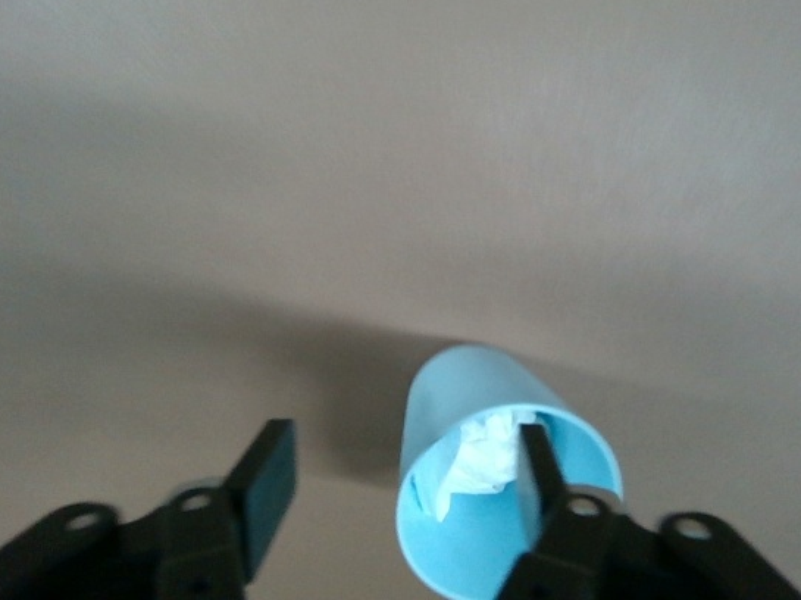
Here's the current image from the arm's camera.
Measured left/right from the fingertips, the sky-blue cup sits 0.018 metres right.
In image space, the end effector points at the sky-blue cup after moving down.
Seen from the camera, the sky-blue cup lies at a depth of 0.190 metres.
